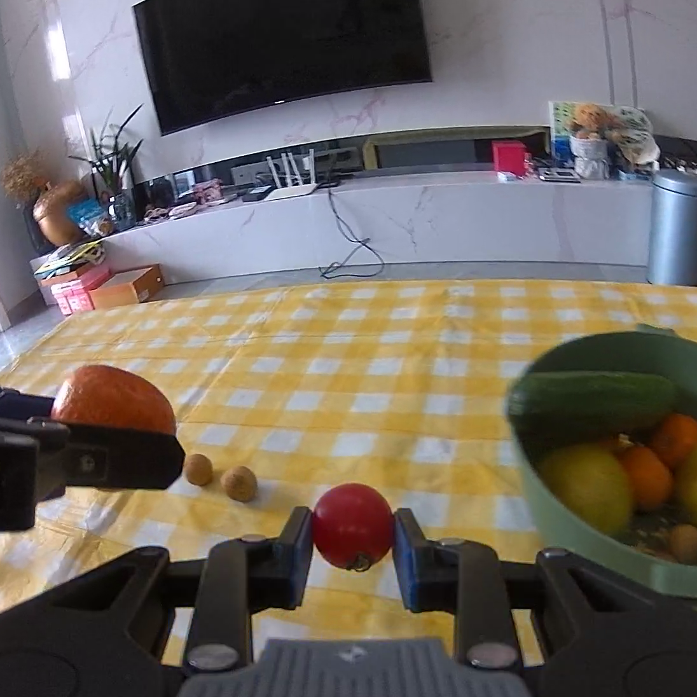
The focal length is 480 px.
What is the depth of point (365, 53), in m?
1.44
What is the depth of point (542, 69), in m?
1.39
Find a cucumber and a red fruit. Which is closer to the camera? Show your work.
Cucumber: pixel (553, 409), depth ≈ 22.5 cm
Red fruit: pixel (352, 518), depth ≈ 13.7 cm
Compare the depths: 13.7 < 22.5
Answer: red fruit
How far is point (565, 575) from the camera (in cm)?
7.7
